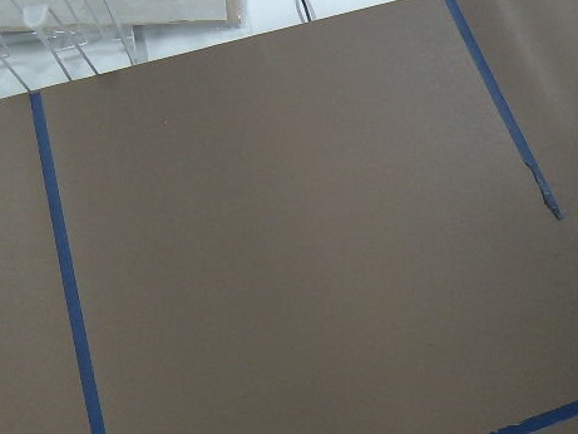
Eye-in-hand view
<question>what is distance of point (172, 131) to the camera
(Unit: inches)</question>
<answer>21 inches.</answer>
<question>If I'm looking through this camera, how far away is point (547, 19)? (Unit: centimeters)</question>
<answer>56 centimeters from the camera.</answer>
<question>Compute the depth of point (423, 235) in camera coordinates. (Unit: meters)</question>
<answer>Somewhere near 0.49 meters.</answer>
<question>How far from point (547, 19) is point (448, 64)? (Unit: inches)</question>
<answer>Estimated: 5 inches.</answer>
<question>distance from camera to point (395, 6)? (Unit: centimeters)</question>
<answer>Approximately 57 centimeters.</answer>
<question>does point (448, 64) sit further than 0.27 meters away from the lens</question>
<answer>Yes</answer>
